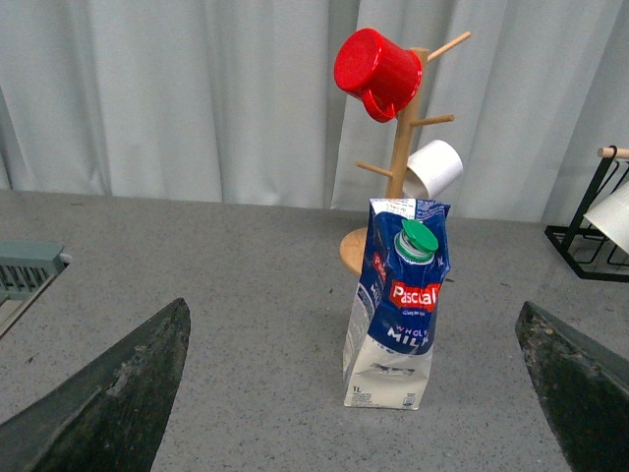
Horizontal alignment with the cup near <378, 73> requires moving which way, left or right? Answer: right
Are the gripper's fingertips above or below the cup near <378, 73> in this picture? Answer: below
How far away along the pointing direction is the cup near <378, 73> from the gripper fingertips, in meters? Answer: 0.344
